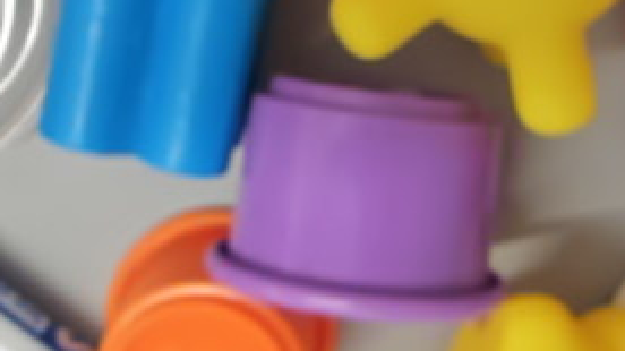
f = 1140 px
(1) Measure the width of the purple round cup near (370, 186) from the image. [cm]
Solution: 4.6 centimetres, roughly.
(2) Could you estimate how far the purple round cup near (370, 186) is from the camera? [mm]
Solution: That's 199 millimetres.
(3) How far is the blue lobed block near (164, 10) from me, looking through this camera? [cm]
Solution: Somewhere near 20.8 centimetres.
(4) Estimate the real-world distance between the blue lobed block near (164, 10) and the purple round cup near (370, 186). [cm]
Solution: About 5.0 centimetres.
